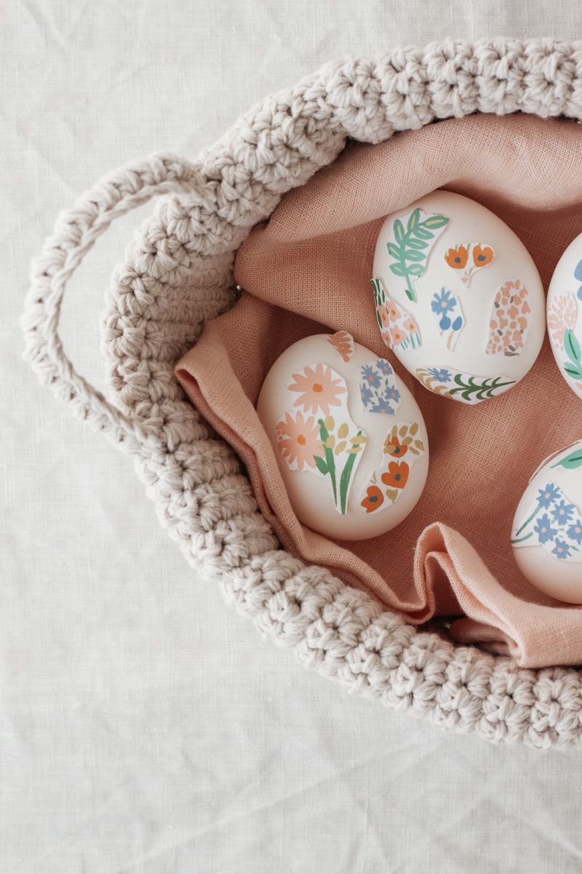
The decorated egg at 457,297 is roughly 5 cm across.
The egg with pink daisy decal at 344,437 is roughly 4 cm across.
